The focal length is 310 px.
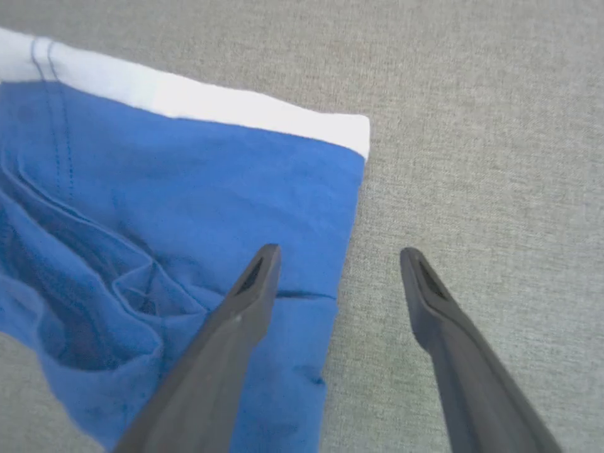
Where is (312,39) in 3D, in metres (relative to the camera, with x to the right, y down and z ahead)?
(0.006, -0.097, 0.160)

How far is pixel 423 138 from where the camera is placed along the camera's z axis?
141 millimetres

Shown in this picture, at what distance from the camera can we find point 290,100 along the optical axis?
0.507ft

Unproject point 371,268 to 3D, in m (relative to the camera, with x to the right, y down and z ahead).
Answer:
(0.031, 0.019, 0.136)

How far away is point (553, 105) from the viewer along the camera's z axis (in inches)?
5.31

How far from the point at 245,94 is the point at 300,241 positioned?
0.075 meters

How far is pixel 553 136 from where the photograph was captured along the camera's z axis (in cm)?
13.2

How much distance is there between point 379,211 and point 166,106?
0.111 m

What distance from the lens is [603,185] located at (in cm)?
12.5

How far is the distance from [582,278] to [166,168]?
0.190m

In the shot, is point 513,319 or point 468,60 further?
point 468,60

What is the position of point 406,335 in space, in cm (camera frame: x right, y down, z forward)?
(4.5, 4.7, 13.0)

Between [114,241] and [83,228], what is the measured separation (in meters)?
0.017

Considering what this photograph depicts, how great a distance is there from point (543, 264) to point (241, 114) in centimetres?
15.0

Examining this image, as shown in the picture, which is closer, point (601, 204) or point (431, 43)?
point (601, 204)

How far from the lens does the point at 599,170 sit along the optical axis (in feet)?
0.416

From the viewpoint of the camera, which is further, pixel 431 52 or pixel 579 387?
pixel 431 52

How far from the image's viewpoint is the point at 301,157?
0.139m

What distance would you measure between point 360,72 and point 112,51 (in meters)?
0.138

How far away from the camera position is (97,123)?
151mm

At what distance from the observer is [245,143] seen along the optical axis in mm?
144
